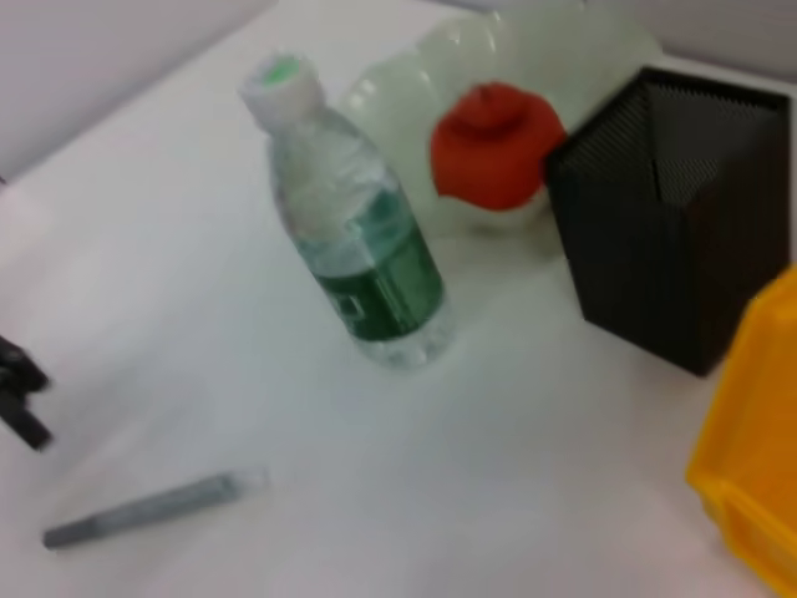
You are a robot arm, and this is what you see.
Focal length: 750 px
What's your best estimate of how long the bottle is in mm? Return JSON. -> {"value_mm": 174}
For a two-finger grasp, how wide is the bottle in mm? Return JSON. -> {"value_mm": 58}
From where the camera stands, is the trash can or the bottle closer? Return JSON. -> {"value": "trash can"}
